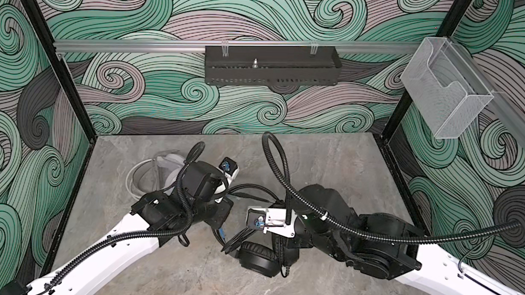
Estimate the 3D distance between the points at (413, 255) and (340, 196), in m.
0.118
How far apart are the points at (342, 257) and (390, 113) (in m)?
0.932
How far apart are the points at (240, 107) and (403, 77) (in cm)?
56.1
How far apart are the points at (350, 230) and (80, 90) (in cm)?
105.8
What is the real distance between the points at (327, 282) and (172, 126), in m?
0.786
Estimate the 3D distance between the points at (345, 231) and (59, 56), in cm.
99.8
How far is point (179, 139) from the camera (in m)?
1.241
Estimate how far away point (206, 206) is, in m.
0.615
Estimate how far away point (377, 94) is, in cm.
115.6
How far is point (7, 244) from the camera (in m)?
0.803
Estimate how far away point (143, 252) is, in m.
0.496
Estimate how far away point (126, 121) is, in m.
1.226
